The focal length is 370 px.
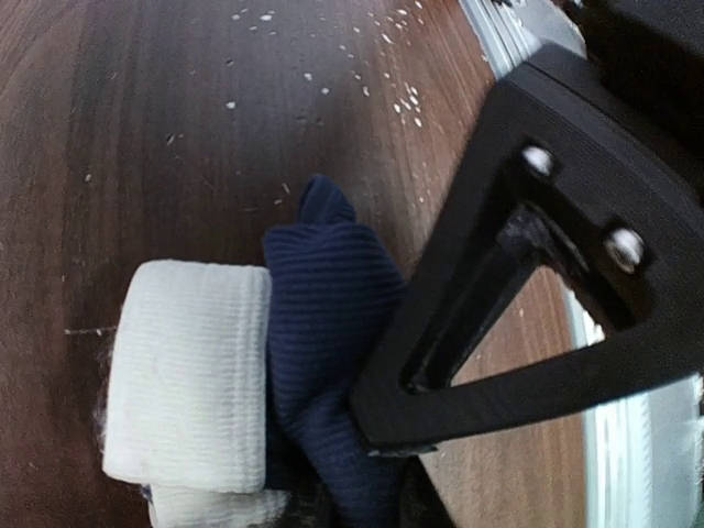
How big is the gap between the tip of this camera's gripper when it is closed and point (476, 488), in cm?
7.6

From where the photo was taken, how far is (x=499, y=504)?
14.2cm

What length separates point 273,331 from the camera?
79mm

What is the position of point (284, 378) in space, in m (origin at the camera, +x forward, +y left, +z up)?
(0.077, 0.017, -0.022)

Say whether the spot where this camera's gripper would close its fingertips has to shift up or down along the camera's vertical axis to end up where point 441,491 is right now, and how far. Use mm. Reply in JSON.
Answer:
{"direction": "down", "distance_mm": 32}

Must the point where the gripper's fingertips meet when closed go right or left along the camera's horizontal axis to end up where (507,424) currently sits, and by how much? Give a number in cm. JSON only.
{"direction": "right", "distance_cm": 2.3}

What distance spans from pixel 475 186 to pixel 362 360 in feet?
0.15

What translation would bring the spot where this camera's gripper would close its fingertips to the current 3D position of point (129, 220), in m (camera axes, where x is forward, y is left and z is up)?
(0.000, 0.069, 0.069)

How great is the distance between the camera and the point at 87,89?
0.09m

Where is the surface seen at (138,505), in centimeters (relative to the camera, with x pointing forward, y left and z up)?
(7.4, 6.0, -6.2)

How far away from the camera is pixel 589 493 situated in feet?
0.61

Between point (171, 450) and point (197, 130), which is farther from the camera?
point (197, 130)

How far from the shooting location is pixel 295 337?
7.8 cm

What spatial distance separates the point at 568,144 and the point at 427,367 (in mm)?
53

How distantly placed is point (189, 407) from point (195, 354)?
12 millimetres

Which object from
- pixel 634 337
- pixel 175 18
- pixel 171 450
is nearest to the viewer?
pixel 634 337

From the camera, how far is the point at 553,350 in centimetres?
19.3

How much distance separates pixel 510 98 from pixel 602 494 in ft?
0.91

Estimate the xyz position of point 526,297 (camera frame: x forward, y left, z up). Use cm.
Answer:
(18.8, -8.9, -1.2)

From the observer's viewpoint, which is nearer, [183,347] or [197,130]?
[183,347]

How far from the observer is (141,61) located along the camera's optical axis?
0.342 ft

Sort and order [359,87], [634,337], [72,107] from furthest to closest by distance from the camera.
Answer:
1. [359,87]
2. [72,107]
3. [634,337]

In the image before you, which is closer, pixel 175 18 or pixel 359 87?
pixel 175 18

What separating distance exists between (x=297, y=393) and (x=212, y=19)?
153mm

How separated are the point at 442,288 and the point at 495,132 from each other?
0.03 m

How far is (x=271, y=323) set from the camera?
0.08 meters

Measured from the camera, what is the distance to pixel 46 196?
8.0 cm
